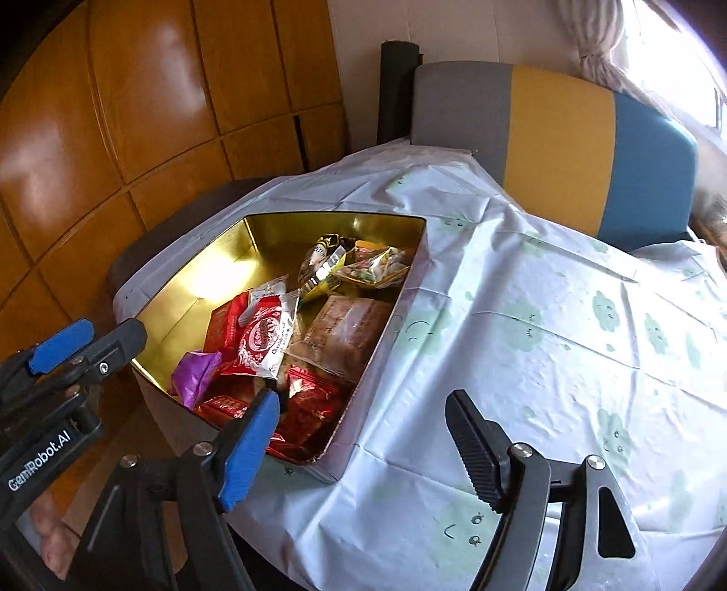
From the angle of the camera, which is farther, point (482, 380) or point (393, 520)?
point (482, 380)

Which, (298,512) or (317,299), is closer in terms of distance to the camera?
(298,512)

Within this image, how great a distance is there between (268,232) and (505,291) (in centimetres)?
32.8

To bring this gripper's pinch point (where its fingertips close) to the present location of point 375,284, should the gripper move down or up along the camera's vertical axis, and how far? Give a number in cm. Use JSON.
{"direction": "up", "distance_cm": 6.5}

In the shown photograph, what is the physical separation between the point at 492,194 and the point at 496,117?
48.6 centimetres

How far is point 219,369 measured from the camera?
0.20m

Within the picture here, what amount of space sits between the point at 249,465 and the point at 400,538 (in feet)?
0.39

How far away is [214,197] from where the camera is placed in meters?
0.70

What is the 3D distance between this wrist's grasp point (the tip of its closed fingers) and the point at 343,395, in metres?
0.06

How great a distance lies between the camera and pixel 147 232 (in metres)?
0.64

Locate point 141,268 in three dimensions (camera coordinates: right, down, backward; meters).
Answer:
(-0.467, -0.105, -0.453)

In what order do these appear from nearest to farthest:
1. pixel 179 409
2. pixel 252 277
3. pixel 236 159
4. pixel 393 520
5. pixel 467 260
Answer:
pixel 393 520 → pixel 179 409 → pixel 467 260 → pixel 252 277 → pixel 236 159

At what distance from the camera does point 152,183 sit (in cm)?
61.6

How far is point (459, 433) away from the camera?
0.09 m

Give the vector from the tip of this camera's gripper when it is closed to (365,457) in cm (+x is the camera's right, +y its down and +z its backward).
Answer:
(0.2, 6.0, -4.8)

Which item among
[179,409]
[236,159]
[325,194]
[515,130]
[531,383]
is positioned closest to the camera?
[531,383]

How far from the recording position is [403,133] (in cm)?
96.9

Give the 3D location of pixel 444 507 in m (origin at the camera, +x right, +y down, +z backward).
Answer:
(0.052, 0.119, -0.142)

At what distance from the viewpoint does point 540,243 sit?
319 millimetres

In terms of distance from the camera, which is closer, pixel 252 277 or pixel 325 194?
pixel 252 277

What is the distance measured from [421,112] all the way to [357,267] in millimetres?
924

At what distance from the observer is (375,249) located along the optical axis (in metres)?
0.28

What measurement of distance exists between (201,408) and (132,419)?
1.03 metres

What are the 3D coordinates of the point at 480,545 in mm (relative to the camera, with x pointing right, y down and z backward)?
(74, 140, -118)

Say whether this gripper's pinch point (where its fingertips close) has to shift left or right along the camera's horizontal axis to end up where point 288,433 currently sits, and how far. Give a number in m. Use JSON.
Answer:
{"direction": "left", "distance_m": 0.048}

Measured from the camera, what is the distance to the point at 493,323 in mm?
241
